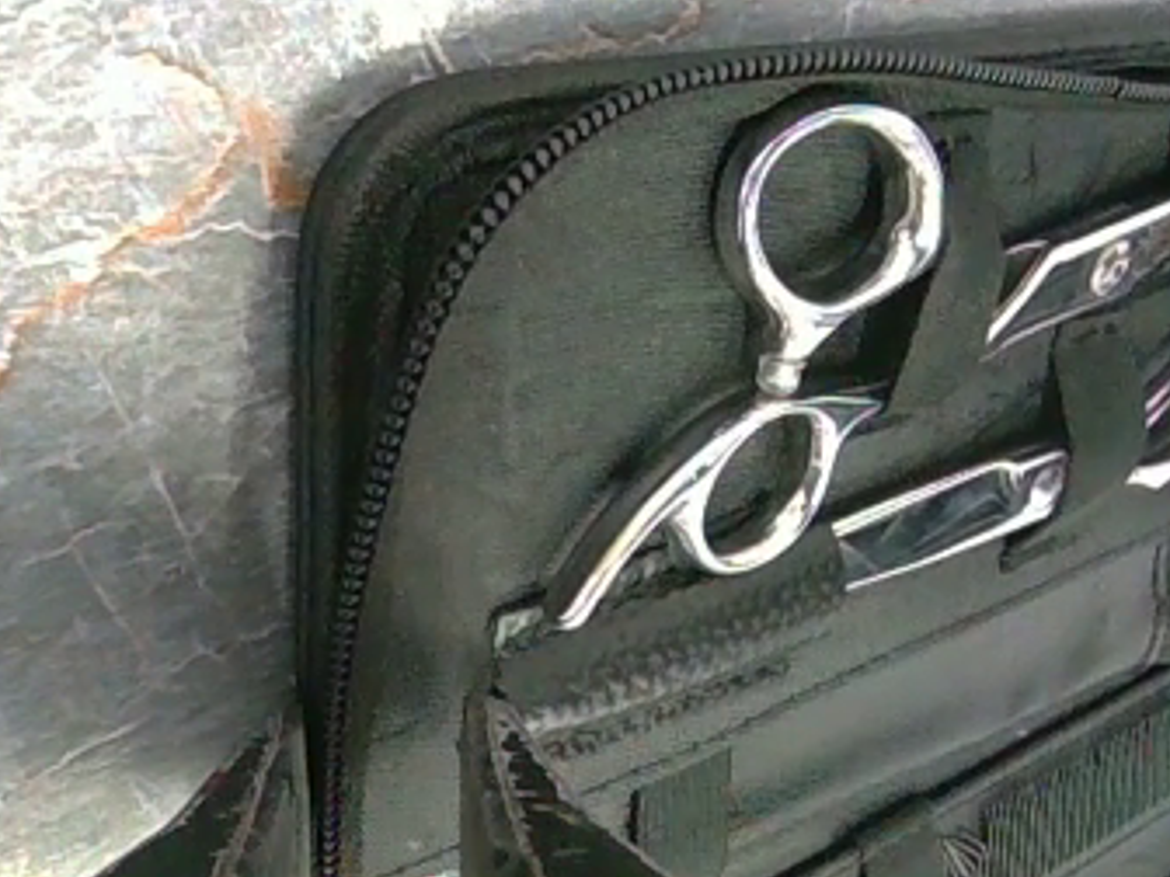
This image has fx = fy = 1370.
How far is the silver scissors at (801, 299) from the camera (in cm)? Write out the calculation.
True span ≈ 5.6 cm
Edges: (687, 563), (884, 109)
Span in the image = √((884 - 687)² + (563 - 109)²) = 495 px
Depth = focal length × true span / span in the image = 1370 × 5.6 / 495 = 15.5 cm
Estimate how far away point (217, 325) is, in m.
0.125
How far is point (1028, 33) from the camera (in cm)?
17.4
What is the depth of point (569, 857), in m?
0.099
